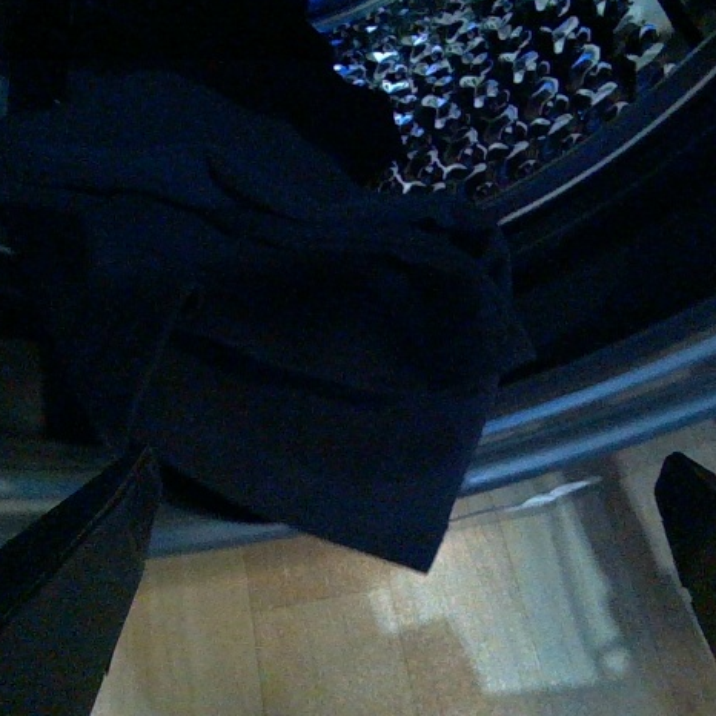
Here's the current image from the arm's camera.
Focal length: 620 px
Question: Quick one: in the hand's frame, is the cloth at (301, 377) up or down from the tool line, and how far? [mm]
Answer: 56 millimetres down

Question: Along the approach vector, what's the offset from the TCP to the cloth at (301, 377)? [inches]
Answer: 5 inches

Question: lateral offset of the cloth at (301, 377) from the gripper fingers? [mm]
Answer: 27 millimetres to the left

